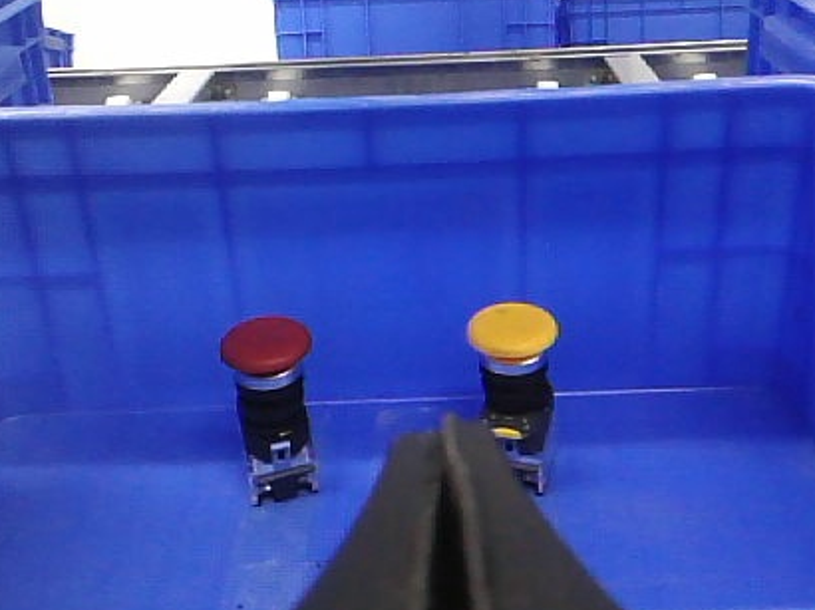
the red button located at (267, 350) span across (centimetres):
3.8
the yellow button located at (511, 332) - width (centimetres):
3.8
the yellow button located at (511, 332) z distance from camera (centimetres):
41.0
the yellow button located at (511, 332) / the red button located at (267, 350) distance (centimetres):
10.3
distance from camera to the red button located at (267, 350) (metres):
0.411
